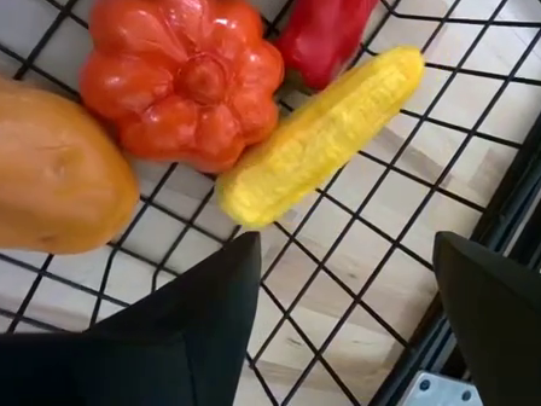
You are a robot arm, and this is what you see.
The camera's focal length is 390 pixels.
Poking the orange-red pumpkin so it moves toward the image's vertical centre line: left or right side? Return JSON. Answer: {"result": "left"}
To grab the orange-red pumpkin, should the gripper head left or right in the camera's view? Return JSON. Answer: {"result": "left"}
